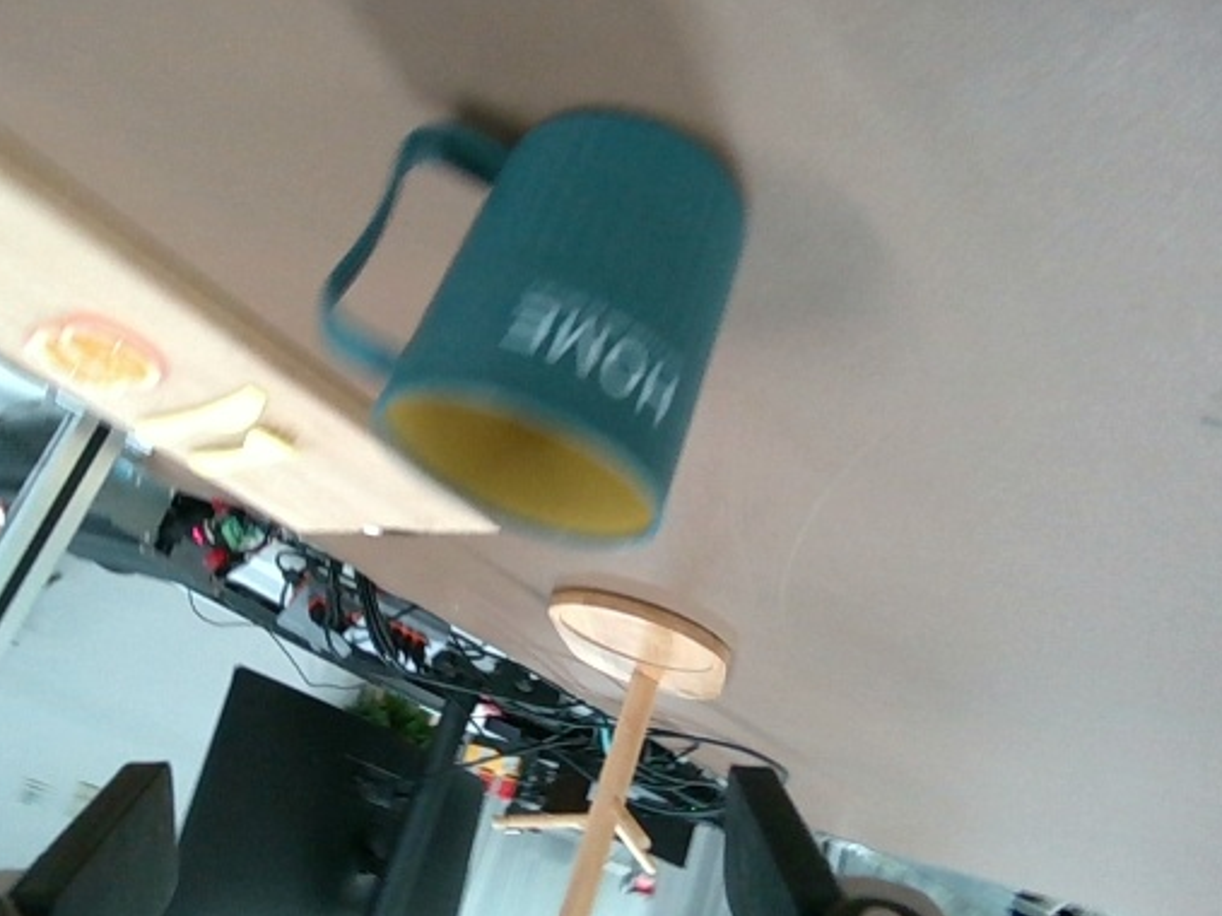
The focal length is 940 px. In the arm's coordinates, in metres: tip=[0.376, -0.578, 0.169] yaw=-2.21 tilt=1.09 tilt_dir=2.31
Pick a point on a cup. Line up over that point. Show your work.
Cup: pixel (550, 365)
Spot straight below the gripper: (716, 92)
Offset right in the picture: about -0.015 m
Offset up in the picture: about -0.009 m
Picture right, in the arm's axes = (cos(yaw), sin(yaw)) = (cos(-2.21), sin(-2.21)) = (-0.597, -0.803)
Picture up, in the arm's axes = (-sin(yaw), cos(yaw)) = (0.803, -0.597)
Move = offset right * picture right + offset up * picture up = -0.015 * (-0.597, -0.803) + (-0.009) * (0.803, -0.597) = (0.002, 0.017) m
Target = tip + move = (0.376, -0.578) + (0.002, 0.017) = (0.378, -0.561) m
Distance to move = sqrt(0.002^2 + 0.017^2) = 0.017 m
Lined up already (within 0.02 m)? 0.017 < 0.02, so yes
